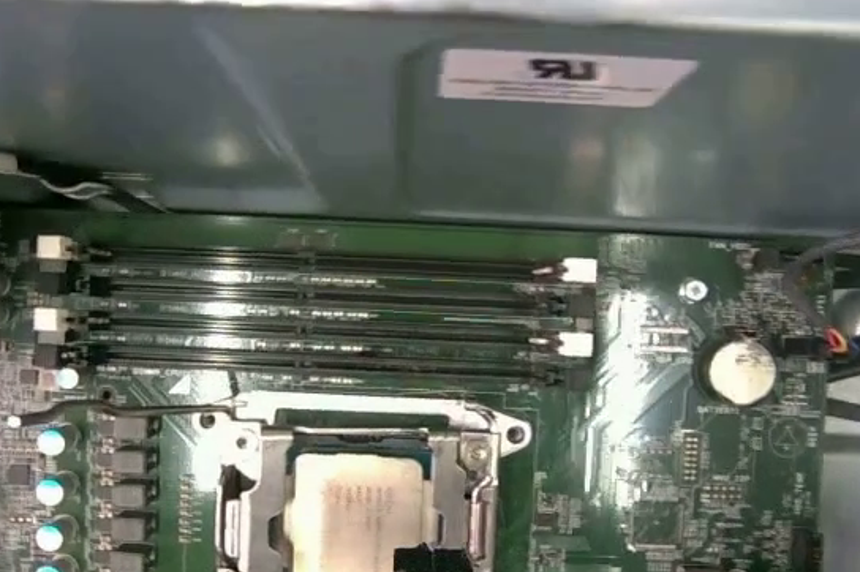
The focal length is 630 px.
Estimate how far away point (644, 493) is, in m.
0.20
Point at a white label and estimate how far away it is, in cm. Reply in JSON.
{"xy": [476, 75], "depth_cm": 8.2}
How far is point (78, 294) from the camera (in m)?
0.18
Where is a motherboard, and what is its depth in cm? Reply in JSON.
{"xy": [174, 430], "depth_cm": 19.4}
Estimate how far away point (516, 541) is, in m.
0.20
